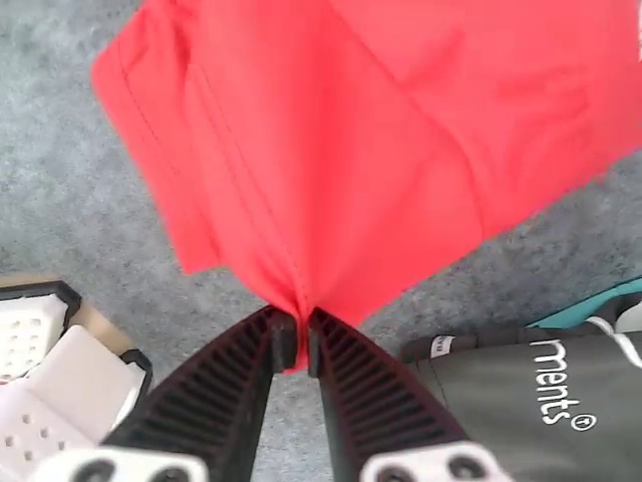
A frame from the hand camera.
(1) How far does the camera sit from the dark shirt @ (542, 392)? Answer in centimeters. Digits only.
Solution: 23
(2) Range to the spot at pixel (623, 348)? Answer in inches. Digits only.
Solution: 8
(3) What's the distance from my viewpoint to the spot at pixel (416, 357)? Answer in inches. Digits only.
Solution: 9
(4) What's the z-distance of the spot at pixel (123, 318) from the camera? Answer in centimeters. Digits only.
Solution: 24
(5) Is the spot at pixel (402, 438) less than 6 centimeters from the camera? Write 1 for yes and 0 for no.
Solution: 0
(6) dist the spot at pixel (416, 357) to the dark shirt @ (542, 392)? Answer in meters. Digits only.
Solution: 0.06
